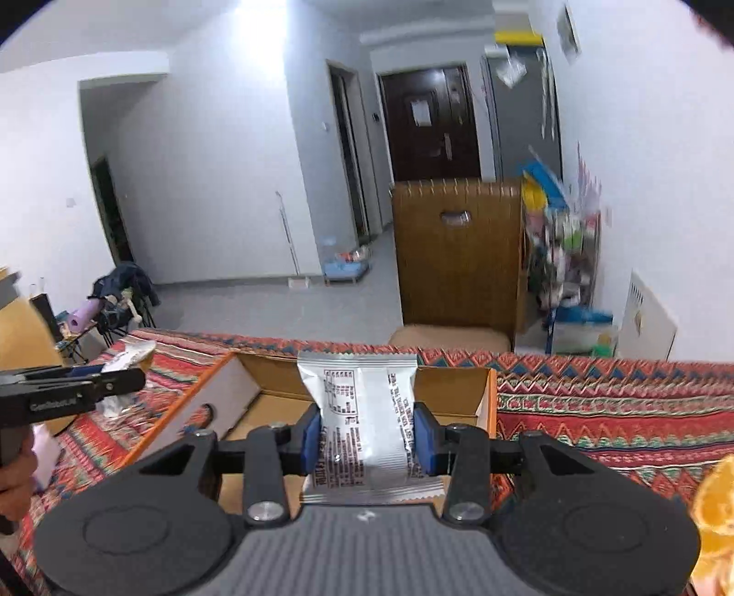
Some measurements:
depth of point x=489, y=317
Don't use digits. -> Ninety-eight centimetres
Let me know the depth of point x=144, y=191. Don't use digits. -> Two hundred ninety-eight centimetres
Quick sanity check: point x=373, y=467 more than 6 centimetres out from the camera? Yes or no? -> Yes
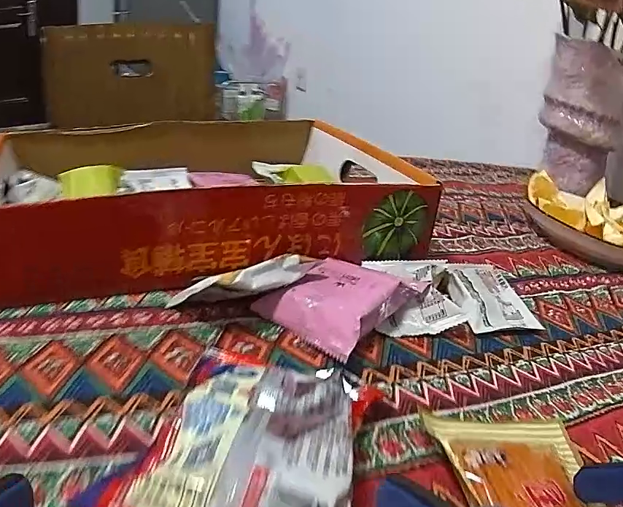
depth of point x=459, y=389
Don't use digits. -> Twenty-nine centimetres
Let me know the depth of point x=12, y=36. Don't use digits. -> Three hundred seventy-six centimetres
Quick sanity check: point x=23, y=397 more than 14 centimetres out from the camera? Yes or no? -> Yes
